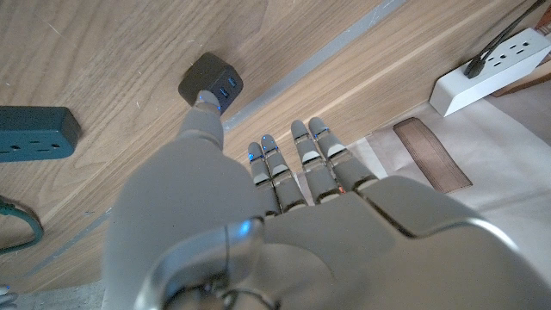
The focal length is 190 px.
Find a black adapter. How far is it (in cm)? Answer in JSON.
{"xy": [211, 76], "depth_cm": 17.9}
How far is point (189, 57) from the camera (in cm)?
20.1
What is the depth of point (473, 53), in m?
0.337
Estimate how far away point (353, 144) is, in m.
0.466
